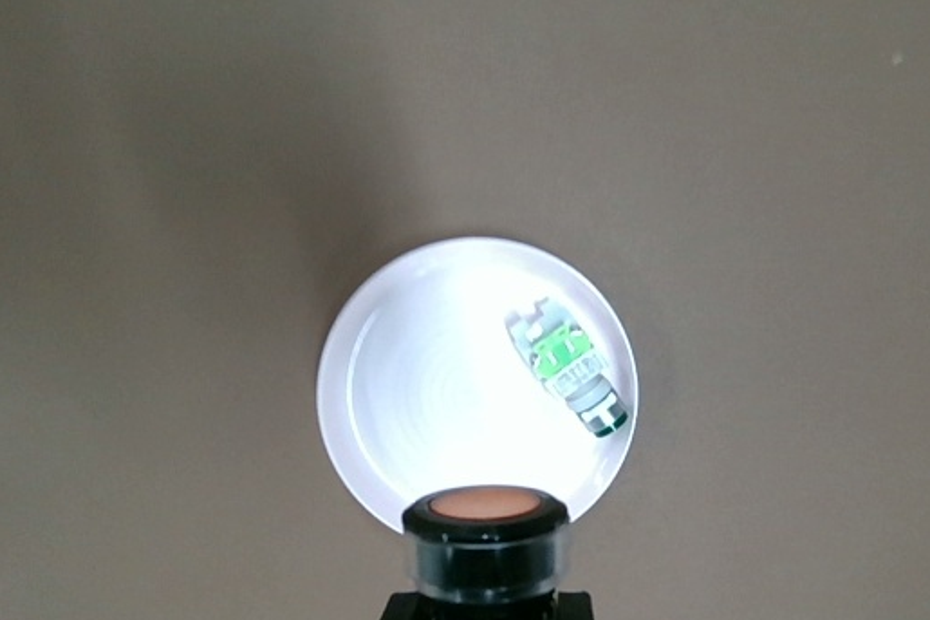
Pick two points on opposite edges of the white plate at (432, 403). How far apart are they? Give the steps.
Physical span ≈ 18.2 cm
Opposite edges: (318, 392), (634, 370)
Span in pixels = √((634 - 318)² + (392 - 370)²) = 317 px
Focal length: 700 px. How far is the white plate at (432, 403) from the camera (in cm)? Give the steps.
Distance from the camera = focal length × physical span / span in pixels = 700 × 18.2 / 317 = 40.2 cm
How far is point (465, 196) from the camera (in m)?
0.40
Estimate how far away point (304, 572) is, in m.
0.43
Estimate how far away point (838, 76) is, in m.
0.41
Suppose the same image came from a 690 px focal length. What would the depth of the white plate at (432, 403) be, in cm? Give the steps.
Distance from the camera = focal length × physical span / span in pixels = 690 × 18.2 / 317 = 39.6 cm
